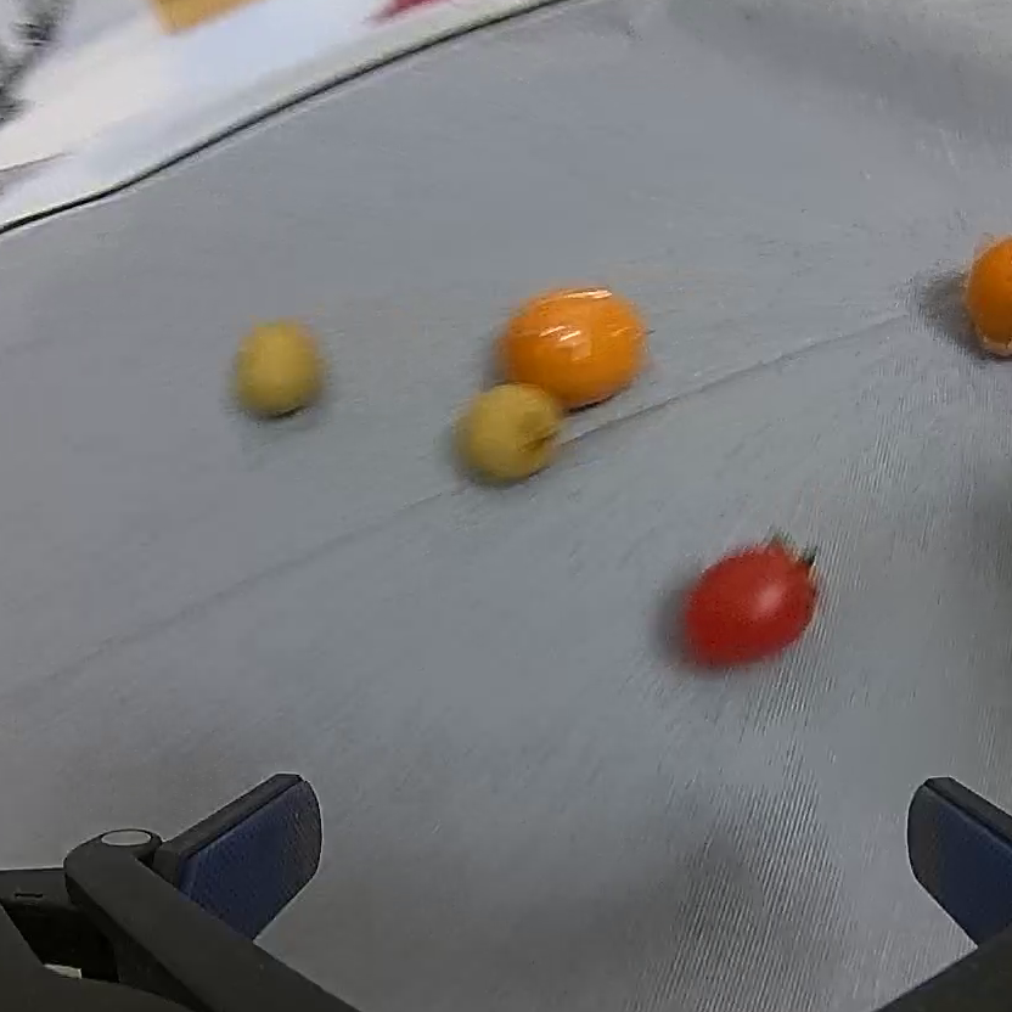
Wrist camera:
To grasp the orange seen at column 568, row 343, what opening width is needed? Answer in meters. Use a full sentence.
A grasp on the orange seen at column 568, row 343 requires a jaw opening of about 0.037 m.
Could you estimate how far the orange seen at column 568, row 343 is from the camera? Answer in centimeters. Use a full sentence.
Looking through the camera, the orange seen at column 568, row 343 is about 23.7 cm away.
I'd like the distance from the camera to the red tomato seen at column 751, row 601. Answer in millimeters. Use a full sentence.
Along the camera's viewing axis, the red tomato seen at column 751, row 601 is 206 mm out.
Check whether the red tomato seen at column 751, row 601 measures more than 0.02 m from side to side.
yes
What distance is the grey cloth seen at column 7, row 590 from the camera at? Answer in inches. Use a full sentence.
The distance between the lens and the grey cloth seen at column 7, row 590 is 9.1 in.
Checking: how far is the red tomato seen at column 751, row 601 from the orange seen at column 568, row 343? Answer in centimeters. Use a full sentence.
The distance from the red tomato seen at column 751, row 601 to the orange seen at column 568, row 343 is 8.6 cm.
